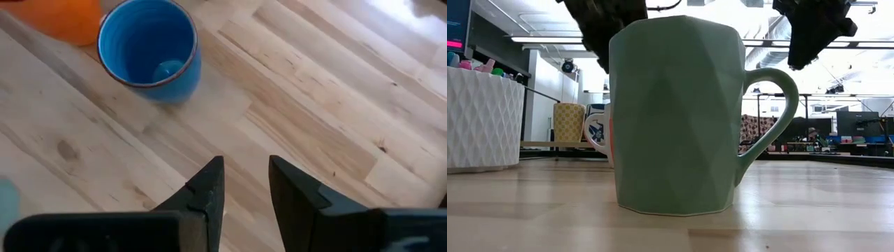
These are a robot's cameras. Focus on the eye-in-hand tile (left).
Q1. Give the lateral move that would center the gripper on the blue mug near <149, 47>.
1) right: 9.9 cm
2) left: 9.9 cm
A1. 2)

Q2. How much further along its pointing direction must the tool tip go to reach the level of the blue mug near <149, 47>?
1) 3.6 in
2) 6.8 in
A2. 2)

